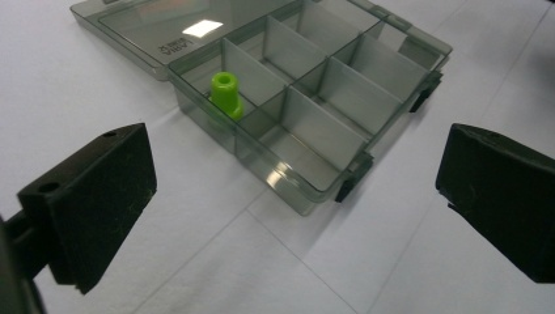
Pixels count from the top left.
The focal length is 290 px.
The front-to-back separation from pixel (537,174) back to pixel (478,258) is one hundred twenty-seven millimetres.
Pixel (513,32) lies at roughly three hundred sixty millimetres from the camera.
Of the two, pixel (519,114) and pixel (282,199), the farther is pixel (519,114).
